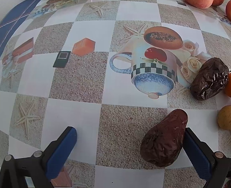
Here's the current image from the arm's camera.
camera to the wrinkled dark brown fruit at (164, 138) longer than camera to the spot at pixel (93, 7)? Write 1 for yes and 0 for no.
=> 0
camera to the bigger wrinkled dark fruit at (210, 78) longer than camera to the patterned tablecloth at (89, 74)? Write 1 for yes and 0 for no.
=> 0
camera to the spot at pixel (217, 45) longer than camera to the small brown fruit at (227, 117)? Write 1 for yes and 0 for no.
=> 1
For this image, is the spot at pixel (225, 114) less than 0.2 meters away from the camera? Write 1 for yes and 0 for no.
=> 1
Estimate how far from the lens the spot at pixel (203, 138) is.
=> 102 millimeters
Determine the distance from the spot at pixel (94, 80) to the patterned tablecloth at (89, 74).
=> 10 millimeters
